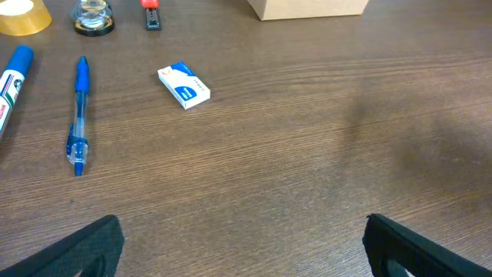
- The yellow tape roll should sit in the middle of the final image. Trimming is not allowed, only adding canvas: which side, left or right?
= left
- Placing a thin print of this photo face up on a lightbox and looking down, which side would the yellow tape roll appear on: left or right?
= left
